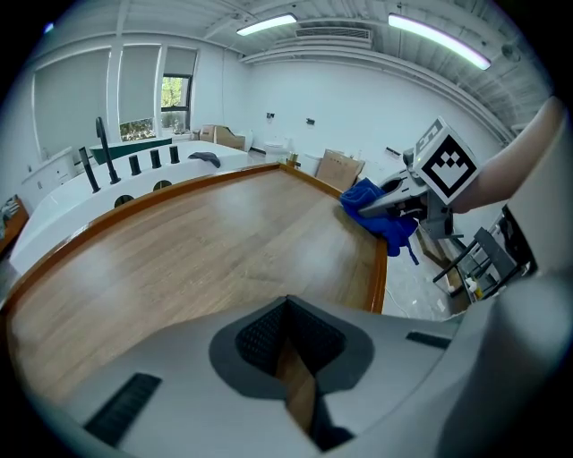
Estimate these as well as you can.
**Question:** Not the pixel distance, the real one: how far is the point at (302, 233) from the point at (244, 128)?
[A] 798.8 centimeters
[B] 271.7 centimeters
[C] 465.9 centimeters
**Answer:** [C]

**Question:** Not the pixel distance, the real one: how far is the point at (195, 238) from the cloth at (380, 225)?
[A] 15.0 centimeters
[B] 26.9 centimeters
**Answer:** [B]

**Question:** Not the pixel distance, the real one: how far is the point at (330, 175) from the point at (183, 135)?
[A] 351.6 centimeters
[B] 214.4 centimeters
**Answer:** [A]

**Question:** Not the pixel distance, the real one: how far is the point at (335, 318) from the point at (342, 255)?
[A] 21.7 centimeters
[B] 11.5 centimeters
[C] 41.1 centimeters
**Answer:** [B]

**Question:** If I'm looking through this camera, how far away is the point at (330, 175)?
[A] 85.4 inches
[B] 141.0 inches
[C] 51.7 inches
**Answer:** [A]

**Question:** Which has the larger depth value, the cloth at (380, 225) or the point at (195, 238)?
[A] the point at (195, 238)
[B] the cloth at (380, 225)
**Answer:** [B]

